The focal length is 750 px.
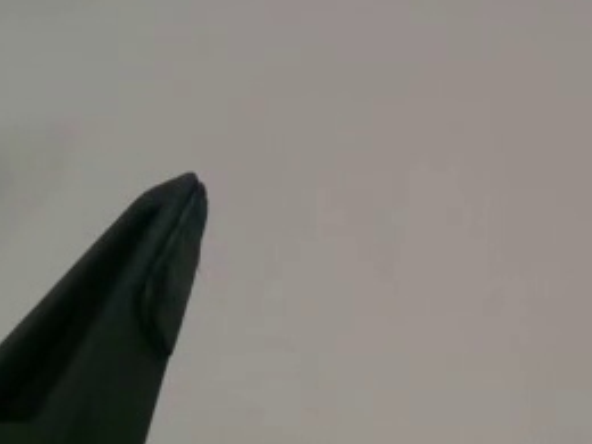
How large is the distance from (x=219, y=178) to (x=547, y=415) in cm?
24.5

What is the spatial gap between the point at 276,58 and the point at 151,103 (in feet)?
0.312

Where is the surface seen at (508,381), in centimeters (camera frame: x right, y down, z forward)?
(9.7, 7.3, 32.7)

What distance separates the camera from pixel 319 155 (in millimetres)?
466

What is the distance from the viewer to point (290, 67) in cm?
54.9

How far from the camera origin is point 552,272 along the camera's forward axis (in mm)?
367

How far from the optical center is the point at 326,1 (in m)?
0.617

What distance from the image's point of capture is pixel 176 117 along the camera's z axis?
20.54 inches

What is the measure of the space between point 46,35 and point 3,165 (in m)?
0.170

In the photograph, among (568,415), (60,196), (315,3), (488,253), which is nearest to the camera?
(568,415)

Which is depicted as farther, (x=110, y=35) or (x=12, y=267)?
(x=110, y=35)

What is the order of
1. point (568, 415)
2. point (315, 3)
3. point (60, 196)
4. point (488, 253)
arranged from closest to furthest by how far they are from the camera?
point (568, 415), point (488, 253), point (60, 196), point (315, 3)

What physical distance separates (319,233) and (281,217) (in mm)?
27

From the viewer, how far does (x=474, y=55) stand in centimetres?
52.5

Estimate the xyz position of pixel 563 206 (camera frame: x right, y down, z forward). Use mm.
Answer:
(151, -9, 399)

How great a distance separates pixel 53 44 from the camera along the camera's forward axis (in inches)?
24.73

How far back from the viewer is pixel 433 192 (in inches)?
16.78

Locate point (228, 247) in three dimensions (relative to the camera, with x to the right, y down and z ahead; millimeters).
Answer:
(-34, 14, 421)

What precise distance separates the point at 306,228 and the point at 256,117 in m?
0.117

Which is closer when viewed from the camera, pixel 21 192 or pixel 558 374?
pixel 558 374

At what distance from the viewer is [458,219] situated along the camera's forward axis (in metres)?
0.406

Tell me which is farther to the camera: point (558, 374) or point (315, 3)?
point (315, 3)
